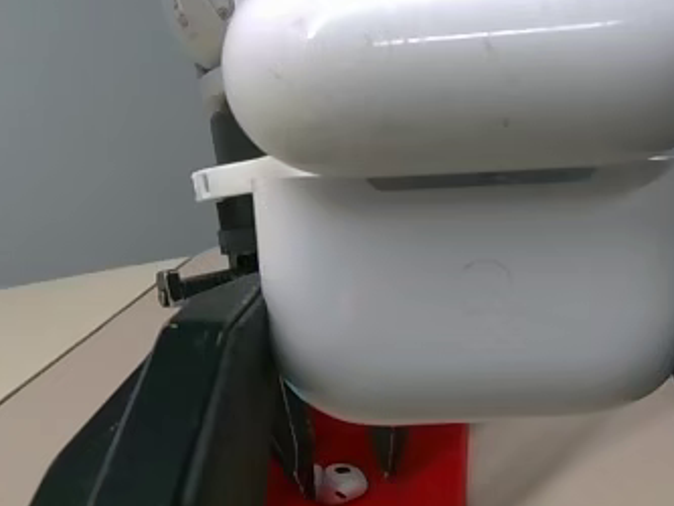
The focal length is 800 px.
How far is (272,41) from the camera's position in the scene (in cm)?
7.1

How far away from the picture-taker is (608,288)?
8.0cm

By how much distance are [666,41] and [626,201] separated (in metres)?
0.02

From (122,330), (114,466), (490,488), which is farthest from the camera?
(122,330)

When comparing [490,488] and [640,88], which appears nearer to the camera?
[640,88]

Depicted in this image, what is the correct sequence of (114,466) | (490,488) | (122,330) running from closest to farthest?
(114,466), (490,488), (122,330)

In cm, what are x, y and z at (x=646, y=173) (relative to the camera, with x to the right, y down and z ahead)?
(3.1, -0.8, 7.9)

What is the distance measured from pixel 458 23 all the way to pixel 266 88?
0.059ft

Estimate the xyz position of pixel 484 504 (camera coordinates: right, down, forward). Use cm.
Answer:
(4.9, 8.4, 26.1)

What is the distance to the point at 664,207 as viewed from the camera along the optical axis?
7.9cm

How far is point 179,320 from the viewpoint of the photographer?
0.08 meters

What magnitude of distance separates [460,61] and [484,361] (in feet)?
0.11

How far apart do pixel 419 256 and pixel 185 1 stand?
21.3cm

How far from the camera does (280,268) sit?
85 mm

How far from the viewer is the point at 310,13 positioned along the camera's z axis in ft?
0.23

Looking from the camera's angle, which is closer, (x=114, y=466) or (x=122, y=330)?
(x=114, y=466)

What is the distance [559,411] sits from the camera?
8.7 cm

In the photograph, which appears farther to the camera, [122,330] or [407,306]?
[122,330]

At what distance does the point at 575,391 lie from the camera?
8.4 centimetres

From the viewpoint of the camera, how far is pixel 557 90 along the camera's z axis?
6.9 cm

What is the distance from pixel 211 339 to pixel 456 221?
0.03 meters

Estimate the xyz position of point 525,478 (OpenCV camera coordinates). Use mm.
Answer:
(65, 78, 270)
